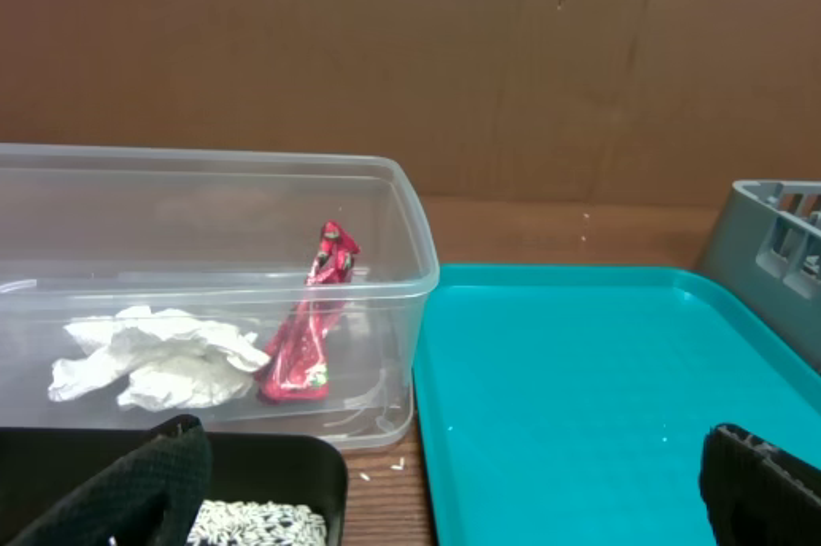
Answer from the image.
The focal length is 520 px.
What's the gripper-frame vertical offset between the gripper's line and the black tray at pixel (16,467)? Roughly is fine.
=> 12 cm down
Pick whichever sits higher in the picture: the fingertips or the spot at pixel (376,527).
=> the fingertips
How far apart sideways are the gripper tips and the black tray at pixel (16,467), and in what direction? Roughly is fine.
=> 20 cm left
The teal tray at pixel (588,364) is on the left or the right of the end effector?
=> right
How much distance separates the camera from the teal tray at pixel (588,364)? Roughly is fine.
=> 38 cm
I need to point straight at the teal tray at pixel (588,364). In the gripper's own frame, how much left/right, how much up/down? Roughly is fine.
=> 10 cm right; 16 cm down
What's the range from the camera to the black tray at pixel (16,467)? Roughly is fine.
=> 23 cm
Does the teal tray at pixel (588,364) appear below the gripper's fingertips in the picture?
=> no
